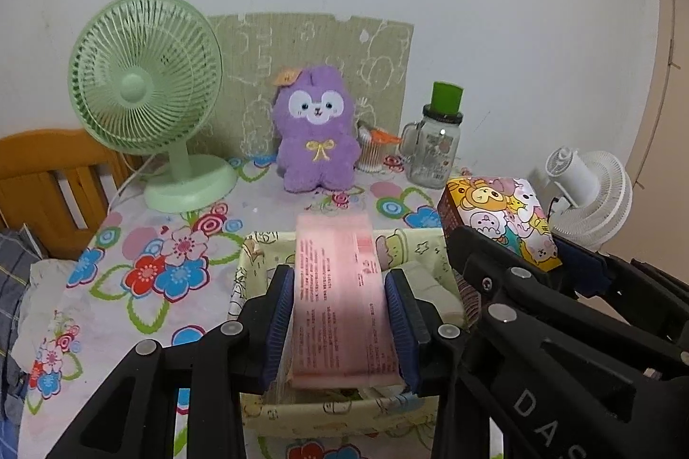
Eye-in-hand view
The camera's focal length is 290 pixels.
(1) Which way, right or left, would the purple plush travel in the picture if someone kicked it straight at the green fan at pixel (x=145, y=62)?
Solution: left
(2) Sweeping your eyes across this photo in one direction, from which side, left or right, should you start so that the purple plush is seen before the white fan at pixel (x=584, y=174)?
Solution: left
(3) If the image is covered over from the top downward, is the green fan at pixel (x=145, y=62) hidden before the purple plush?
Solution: yes
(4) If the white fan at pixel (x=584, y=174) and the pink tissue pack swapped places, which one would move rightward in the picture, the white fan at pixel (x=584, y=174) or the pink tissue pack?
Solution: the pink tissue pack
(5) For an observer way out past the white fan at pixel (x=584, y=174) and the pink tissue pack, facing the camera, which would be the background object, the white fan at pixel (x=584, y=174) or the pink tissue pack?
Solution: the pink tissue pack
